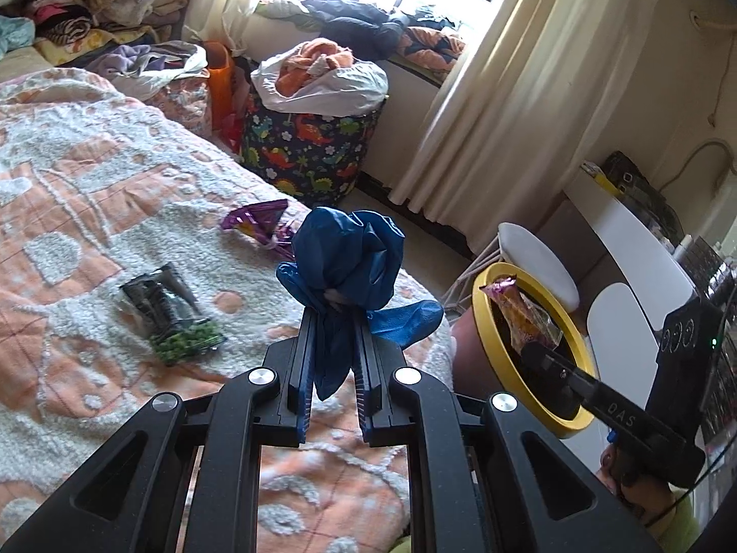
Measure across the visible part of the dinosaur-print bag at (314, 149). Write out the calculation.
Actual size: about 50.4 cm
Edge pixels: (241, 141), (364, 156)
Apparent size = sqrt((364 - 241)^2 + (156 - 141)^2) = 124 px
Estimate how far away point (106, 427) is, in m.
0.121
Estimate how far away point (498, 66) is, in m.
0.935
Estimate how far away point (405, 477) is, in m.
0.177
